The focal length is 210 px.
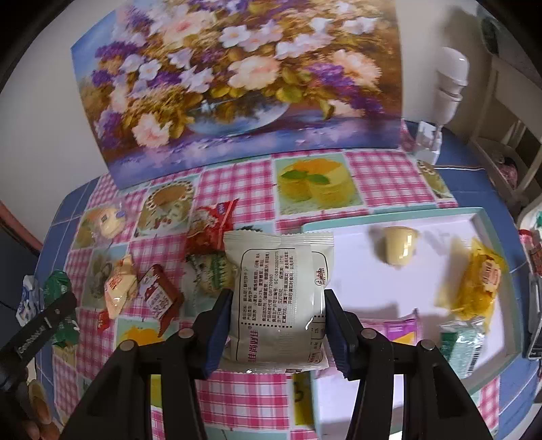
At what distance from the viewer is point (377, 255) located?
0.220m

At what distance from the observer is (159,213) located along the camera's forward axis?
0.310 meters

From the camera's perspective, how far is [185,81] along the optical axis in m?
0.236

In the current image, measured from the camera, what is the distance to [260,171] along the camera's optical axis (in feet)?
1.045

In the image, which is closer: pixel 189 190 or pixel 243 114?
pixel 243 114

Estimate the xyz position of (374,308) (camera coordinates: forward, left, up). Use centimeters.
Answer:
(19.2, -10.6, -7.4)

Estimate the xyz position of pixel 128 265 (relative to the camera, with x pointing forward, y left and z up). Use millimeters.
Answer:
(246, 212, -40)

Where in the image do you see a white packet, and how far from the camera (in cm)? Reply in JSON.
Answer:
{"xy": [279, 298], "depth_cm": 10.0}

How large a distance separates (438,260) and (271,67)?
0.351 meters

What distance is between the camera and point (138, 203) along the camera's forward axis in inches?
13.19

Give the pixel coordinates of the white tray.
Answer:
(488, 230)

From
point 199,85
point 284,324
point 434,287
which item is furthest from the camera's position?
point 199,85

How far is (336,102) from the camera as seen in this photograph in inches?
10.46

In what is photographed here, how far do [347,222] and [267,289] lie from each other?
0.156m

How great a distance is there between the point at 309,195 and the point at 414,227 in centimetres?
15.1

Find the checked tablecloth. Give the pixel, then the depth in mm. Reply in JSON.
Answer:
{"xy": [237, 183], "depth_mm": 313}

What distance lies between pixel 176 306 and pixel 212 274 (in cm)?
5.8

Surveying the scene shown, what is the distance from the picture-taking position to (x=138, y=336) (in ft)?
0.689

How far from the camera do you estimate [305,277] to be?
105 millimetres

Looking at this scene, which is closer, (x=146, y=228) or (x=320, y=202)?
(x=320, y=202)
